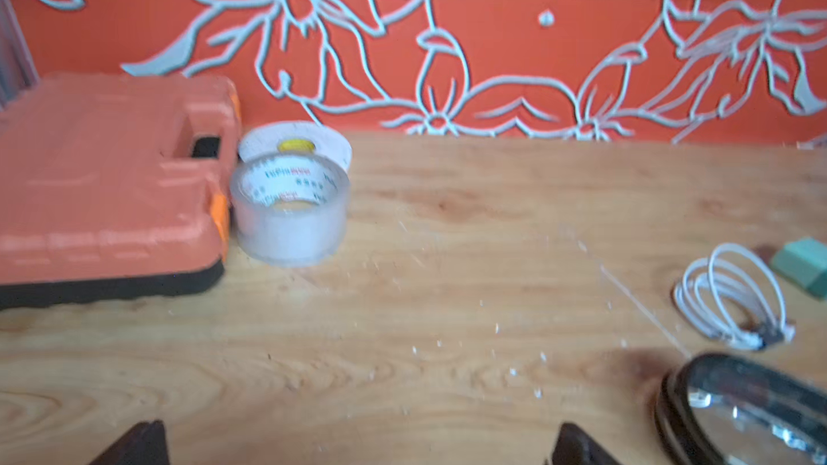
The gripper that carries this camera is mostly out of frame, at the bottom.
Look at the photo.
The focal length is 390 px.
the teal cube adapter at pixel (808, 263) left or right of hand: right
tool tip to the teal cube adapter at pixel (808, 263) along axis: 21.7 cm
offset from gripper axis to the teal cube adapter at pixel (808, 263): right: 38.2 cm; down: 8.8 cm
